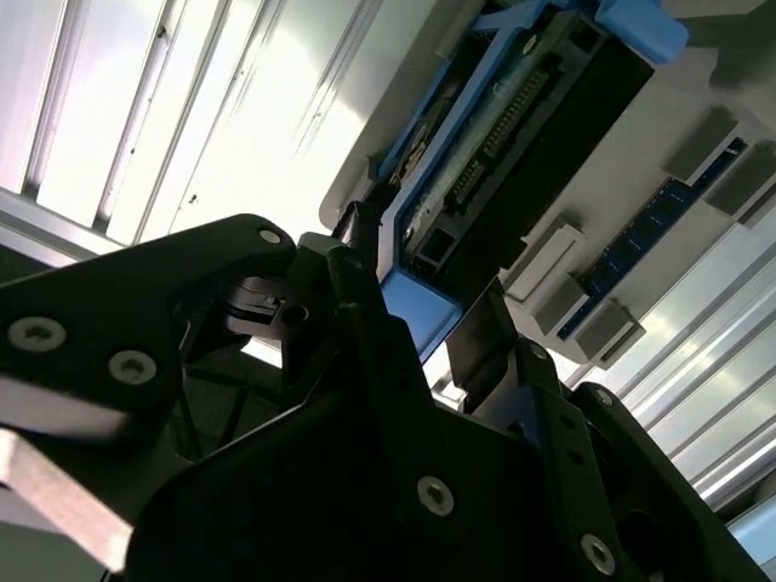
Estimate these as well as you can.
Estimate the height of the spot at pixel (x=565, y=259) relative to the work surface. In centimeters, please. 1.6
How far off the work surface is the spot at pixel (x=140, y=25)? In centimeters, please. 0.0
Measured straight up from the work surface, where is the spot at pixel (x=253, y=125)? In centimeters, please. 0.0
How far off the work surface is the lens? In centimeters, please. 26.4
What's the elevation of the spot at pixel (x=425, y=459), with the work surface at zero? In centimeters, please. 21.6
